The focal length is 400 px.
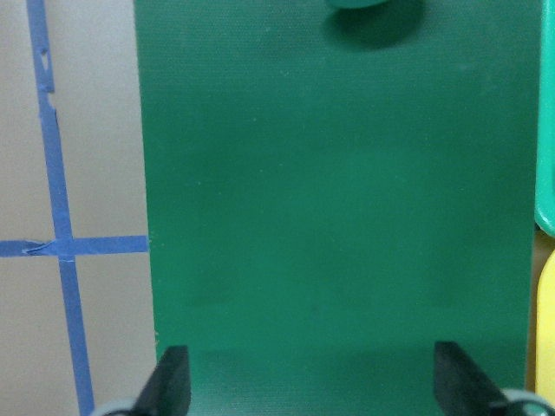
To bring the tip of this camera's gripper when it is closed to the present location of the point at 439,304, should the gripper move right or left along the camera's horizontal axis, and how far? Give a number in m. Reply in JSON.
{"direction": "right", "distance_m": 0.051}

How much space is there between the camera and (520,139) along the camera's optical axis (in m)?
0.150

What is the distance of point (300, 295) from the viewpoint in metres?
0.160

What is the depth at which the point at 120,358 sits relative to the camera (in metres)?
0.244

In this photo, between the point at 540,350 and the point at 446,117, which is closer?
the point at 446,117

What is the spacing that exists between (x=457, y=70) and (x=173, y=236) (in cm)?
12.3

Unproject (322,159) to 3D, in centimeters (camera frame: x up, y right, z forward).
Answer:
(1.8, 1.6, 15.3)

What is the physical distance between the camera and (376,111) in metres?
0.150

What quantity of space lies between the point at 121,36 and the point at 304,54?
12.7 centimetres

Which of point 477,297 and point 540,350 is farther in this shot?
point 540,350

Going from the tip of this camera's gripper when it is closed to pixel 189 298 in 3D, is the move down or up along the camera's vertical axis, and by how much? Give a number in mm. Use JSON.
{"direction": "up", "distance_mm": 21}

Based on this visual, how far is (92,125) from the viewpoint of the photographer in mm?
228

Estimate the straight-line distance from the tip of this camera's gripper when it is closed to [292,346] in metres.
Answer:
0.007

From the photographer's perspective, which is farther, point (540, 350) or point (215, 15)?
point (540, 350)

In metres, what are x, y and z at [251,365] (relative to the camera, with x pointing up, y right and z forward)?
(-0.064, -0.011, 0.164)

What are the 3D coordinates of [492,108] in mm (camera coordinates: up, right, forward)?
(37, 79, 149)

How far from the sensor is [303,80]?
150mm

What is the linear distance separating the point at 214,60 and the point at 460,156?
0.324 feet

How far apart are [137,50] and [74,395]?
0.704ft

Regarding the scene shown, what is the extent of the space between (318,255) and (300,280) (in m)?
0.012

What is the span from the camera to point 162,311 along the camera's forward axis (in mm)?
162

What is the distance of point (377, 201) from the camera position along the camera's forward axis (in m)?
0.154

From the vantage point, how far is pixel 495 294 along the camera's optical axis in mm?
157

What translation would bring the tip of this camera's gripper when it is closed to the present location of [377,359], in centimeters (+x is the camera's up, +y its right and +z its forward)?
(-0.3, 2.8, 0.2)

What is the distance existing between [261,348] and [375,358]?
4.6 cm
